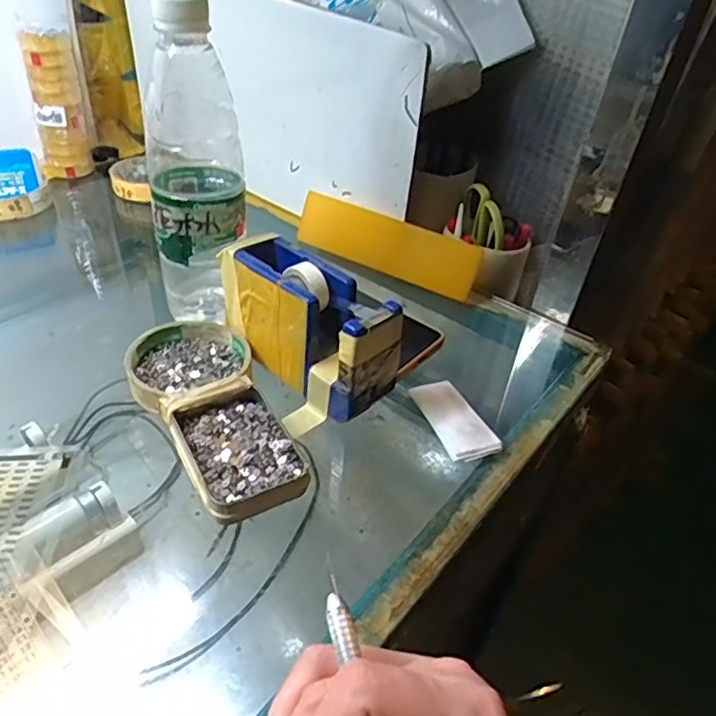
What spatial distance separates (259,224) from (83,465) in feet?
1.009

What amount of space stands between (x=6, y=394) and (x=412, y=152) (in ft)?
1.665

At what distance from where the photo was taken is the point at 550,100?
1.752ft

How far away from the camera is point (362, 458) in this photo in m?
0.606

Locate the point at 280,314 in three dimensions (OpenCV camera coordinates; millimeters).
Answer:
(-51, -29, 392)

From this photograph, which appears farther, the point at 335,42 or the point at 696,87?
the point at 335,42

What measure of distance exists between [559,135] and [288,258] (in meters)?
0.285

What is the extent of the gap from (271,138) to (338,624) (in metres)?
0.544

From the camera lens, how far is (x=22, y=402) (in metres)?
0.640

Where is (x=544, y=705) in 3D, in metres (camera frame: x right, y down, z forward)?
(0.325, 0.607, 1.018)

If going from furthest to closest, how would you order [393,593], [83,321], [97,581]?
1. [83,321]
2. [97,581]
3. [393,593]

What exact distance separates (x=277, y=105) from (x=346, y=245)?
160mm

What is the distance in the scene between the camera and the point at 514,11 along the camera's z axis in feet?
1.728

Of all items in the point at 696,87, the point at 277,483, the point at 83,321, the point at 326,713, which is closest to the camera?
the point at 326,713

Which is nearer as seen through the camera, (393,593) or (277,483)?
(393,593)

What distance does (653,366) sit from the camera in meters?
1.036

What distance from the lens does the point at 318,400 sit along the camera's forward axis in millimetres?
401

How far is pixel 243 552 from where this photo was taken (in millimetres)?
502

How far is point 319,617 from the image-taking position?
473 mm

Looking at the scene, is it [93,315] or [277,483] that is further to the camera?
[93,315]

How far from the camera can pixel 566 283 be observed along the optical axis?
0.503 metres

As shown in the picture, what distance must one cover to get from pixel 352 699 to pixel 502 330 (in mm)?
420

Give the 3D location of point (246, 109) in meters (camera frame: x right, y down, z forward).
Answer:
(-0.118, -0.262, 0.628)
